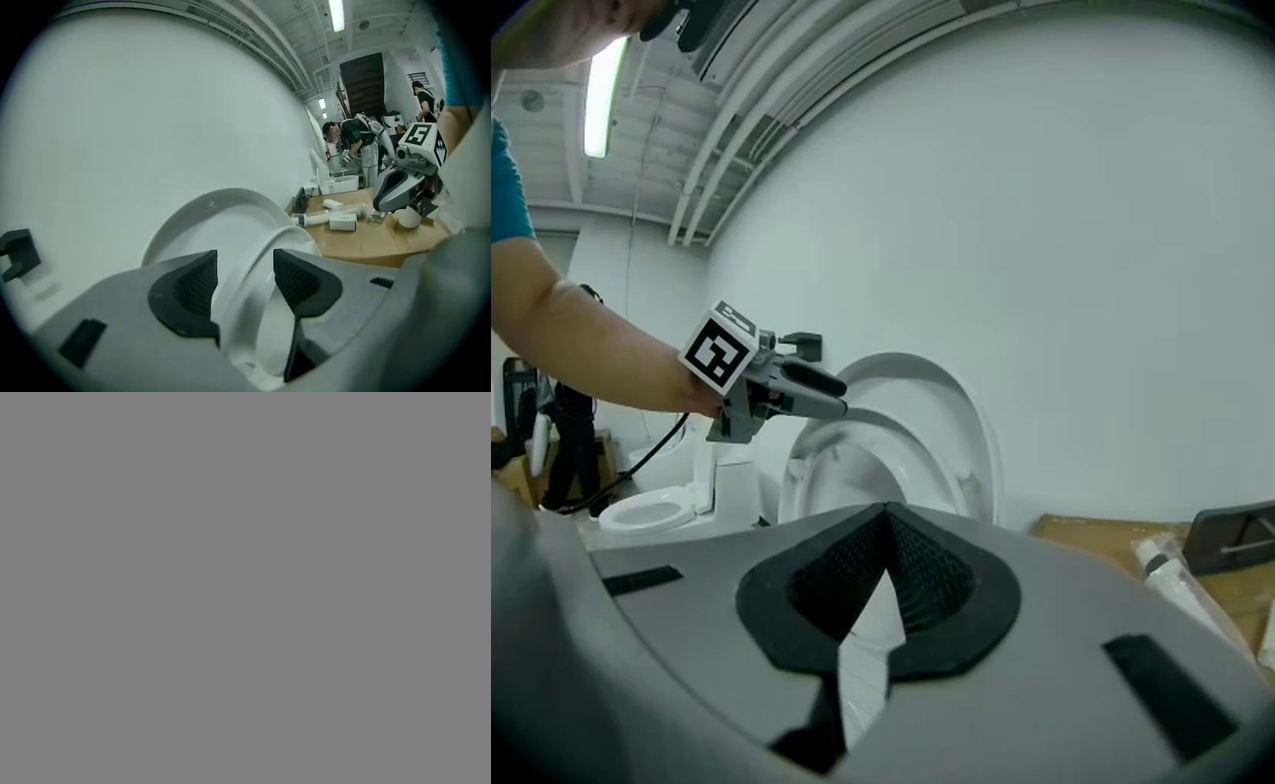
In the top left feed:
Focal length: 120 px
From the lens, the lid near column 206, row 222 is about 167 millimeters away.
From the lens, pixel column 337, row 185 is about 1509 millimeters away.
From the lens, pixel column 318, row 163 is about 1651 millimeters away.
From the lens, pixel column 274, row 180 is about 761 millimeters away.
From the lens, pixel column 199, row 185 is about 394 millimeters away.
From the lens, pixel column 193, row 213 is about 148 millimeters away.
